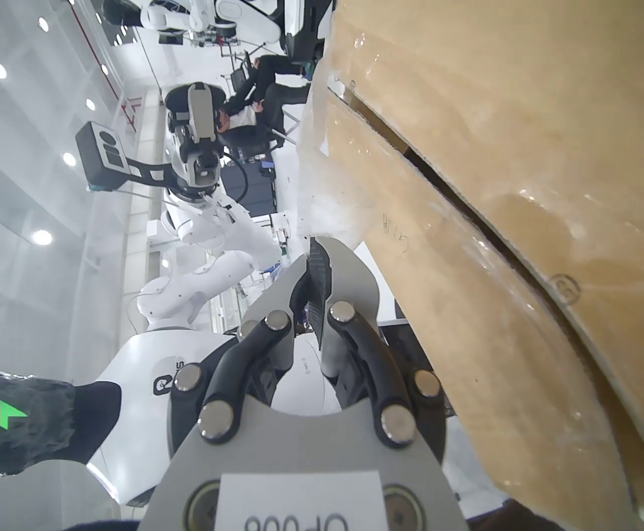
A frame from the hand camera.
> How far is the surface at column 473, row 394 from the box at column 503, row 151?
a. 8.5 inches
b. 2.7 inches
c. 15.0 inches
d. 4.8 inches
d.
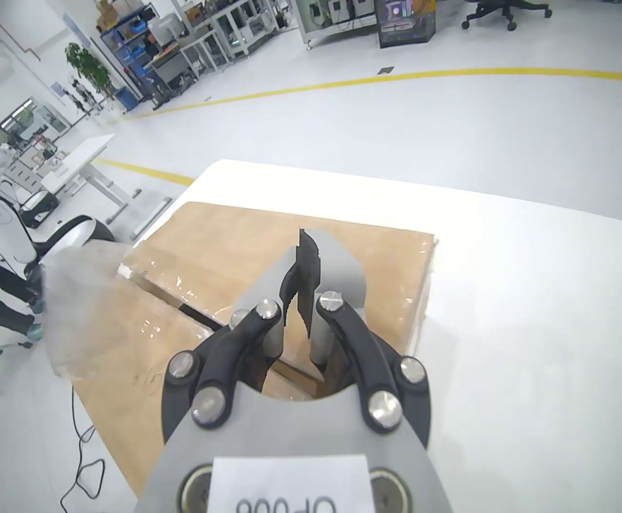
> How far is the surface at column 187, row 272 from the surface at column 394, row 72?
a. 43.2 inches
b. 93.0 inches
b.
